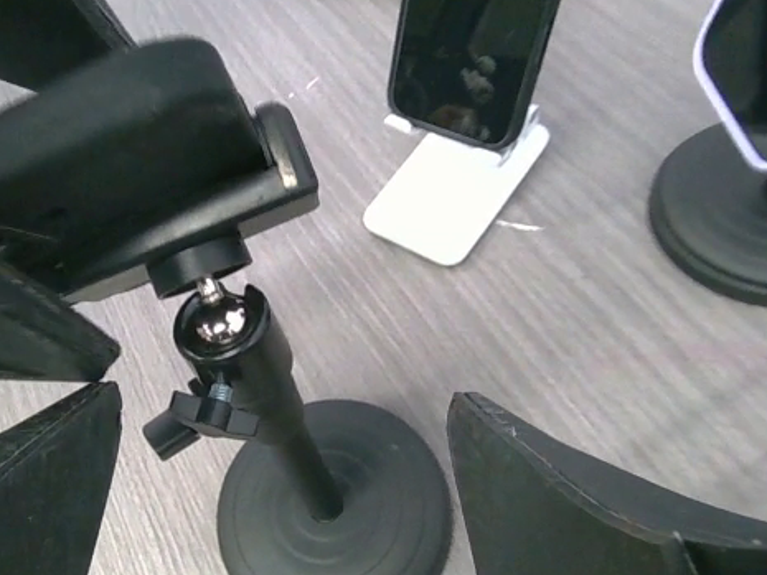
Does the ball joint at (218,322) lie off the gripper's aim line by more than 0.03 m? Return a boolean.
false

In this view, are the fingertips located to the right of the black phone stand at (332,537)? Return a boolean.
false

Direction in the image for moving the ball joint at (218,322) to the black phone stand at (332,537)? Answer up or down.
down

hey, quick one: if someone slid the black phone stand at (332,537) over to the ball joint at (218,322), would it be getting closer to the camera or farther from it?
closer

